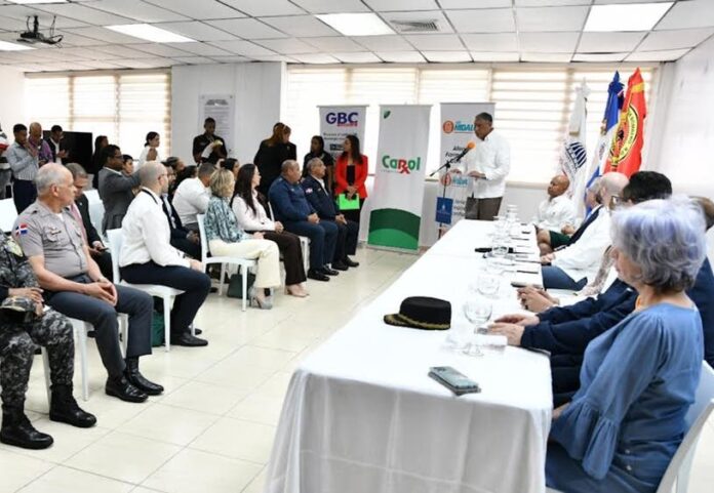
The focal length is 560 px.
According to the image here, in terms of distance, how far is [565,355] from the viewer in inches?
79.7

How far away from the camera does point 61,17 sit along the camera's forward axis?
580 centimetres

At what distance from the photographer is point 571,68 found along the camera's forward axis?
7.19 meters

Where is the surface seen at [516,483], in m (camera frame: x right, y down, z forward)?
(0.43, 0.64, 1.50)

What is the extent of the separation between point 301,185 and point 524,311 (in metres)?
4.14

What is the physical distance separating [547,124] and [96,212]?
5.60 meters

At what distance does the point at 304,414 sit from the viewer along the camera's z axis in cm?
162

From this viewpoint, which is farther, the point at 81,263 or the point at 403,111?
the point at 403,111

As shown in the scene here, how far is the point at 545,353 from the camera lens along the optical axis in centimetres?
186

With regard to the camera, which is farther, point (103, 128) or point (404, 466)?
point (103, 128)

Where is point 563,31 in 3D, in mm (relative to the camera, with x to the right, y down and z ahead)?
(2006, -2091, 5402)

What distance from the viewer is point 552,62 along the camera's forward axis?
713 cm

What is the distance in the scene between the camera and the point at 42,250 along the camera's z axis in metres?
2.75

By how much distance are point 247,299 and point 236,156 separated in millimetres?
4378

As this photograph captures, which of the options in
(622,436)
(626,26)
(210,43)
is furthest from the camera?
(210,43)

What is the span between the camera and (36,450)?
2430 millimetres

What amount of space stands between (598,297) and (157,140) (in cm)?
693

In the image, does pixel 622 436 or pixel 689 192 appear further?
pixel 689 192

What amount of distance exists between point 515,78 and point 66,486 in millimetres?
6970

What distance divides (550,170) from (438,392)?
6.62 m

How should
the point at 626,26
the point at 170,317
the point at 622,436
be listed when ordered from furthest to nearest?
the point at 626,26 > the point at 170,317 > the point at 622,436

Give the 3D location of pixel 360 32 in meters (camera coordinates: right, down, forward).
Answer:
(0.04, -2.28, 5.91)

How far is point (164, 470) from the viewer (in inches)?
91.7
